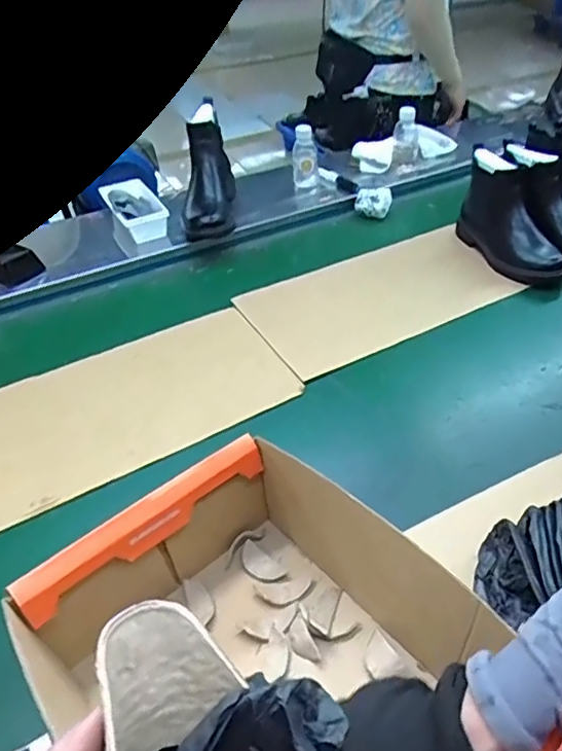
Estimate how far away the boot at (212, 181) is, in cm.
108.9
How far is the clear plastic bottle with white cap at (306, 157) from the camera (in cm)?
119.3
